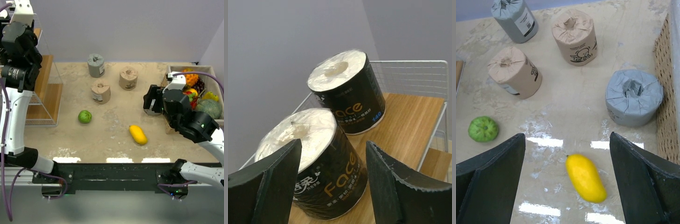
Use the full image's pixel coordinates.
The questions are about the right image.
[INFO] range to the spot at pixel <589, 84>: 52 centimeters
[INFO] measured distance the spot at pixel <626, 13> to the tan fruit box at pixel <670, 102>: 35 centimeters
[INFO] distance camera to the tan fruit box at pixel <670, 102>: 36 centimeters
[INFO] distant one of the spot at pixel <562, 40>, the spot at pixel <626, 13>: The spot at pixel <626, 13>
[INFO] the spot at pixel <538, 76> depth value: 54 centimeters
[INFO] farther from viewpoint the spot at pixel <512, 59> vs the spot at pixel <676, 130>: The spot at pixel <512, 59>
